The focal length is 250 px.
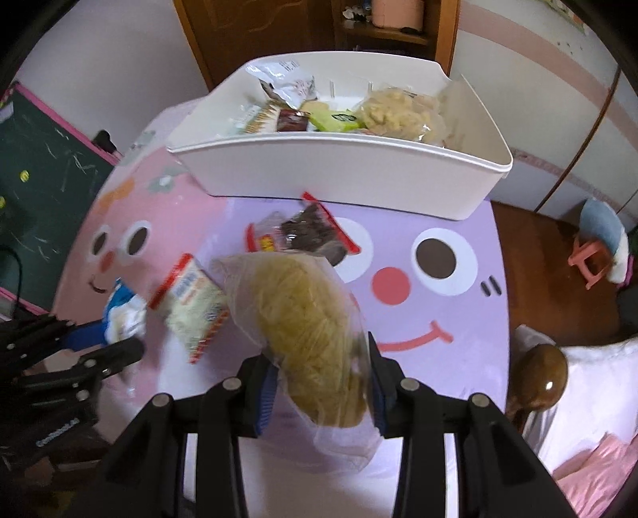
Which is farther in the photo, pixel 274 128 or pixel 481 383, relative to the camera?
pixel 274 128

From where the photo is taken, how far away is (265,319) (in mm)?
93

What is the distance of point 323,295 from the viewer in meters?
0.102

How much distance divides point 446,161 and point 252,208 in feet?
0.625

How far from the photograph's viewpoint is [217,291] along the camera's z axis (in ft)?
0.645

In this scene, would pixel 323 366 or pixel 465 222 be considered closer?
pixel 323 366

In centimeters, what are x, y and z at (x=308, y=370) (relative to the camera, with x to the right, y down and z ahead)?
(-0.4, 3.7, 8.8)

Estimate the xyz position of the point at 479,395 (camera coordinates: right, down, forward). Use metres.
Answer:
(0.054, 0.041, 0.062)

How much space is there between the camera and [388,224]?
0.720 feet

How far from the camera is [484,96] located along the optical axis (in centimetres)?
52.1

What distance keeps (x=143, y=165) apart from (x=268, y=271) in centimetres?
42.4

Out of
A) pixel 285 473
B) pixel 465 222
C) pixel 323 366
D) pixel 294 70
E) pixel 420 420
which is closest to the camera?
pixel 420 420

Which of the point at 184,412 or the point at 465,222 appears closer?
the point at 184,412

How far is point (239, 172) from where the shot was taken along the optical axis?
207 millimetres

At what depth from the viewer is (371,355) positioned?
9.5cm

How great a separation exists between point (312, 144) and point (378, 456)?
0.241m

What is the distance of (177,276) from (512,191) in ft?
4.447

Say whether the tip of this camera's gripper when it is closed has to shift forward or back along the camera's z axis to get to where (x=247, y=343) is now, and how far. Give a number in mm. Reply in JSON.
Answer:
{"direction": "forward", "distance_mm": 62}

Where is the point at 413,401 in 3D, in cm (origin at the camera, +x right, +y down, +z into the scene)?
(3.0, 4.0, 6.5)

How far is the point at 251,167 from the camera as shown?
0.198 meters

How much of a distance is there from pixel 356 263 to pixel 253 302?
12.8 centimetres

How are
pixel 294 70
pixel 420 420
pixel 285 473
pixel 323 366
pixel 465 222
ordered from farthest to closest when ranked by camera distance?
pixel 294 70, pixel 465 222, pixel 285 473, pixel 323 366, pixel 420 420

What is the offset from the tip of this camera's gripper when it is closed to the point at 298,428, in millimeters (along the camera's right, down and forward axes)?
(-17, 82, 31)

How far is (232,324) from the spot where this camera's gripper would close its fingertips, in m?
0.103

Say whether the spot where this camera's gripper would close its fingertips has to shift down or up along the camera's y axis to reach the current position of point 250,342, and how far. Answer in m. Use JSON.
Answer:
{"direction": "down", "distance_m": 0.020}

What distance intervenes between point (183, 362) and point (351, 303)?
17.2cm

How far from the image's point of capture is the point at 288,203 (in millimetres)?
241
